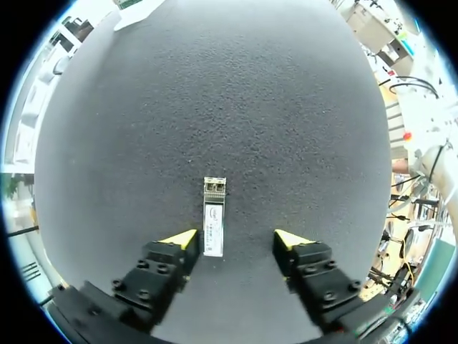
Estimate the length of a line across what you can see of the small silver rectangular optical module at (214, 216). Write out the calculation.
True size ≈ 1.3 cm
Edge pixels: (203, 216), (223, 217)
Size in pixels = sqrt((223 - 203)^2 + (217 - 216)^2) = 20 px
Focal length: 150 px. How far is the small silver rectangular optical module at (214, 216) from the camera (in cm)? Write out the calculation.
Distance from the camera = focal length * true size / size in pixels = 150 * 1.3 / 20 = 9.8 cm
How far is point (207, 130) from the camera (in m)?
0.102
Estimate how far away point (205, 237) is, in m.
0.096
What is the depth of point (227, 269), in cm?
9.8
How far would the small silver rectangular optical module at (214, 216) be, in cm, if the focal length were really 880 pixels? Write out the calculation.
Distance from the camera = focal length * true size / size in pixels = 880 * 1.3 / 20 = 57.2 cm
